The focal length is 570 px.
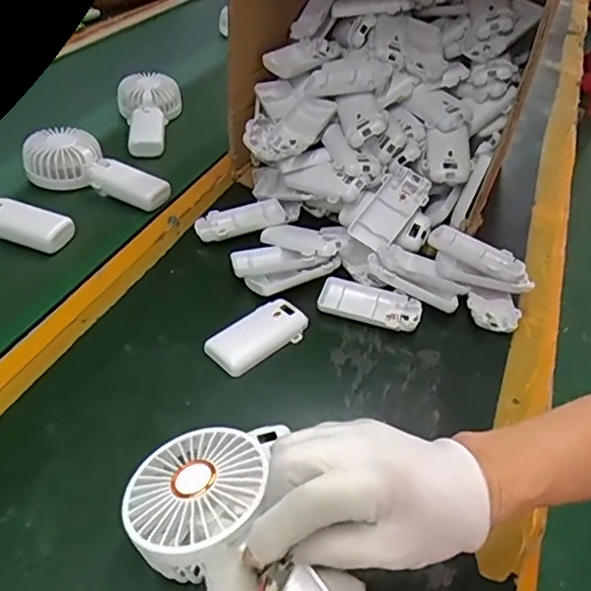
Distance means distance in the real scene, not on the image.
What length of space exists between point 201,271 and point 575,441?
1.203 ft

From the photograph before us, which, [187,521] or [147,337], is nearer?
[187,521]

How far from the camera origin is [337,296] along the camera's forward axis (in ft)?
1.84

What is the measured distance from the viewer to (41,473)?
39.9cm

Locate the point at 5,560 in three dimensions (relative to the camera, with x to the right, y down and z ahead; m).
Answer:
(-0.180, 0.164, 0.353)

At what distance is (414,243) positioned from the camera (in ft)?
1.93

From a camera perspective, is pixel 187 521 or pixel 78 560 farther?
pixel 78 560

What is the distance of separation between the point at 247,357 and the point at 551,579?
93.1 cm

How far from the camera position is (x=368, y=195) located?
23.73 inches

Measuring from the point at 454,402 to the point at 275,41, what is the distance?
0.47m

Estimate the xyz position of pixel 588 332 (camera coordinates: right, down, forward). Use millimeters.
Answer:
(773, 98, 1504)

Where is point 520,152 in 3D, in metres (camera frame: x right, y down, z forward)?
(0.322, -0.204, 0.815)

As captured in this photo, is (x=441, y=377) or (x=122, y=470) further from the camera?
(x=441, y=377)

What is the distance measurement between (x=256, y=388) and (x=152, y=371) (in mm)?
87

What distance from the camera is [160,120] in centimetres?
76.6

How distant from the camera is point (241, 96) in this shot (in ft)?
2.08

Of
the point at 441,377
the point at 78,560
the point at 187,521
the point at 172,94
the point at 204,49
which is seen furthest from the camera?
the point at 204,49

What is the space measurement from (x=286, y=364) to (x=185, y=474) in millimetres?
178

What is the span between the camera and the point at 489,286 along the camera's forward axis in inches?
21.85

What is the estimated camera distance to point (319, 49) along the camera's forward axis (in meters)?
0.69

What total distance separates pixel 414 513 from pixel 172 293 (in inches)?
13.15

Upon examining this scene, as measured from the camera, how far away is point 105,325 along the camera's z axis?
50.4 cm

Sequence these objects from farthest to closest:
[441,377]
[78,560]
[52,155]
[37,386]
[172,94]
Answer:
1. [172,94]
2. [52,155]
3. [441,377]
4. [37,386]
5. [78,560]
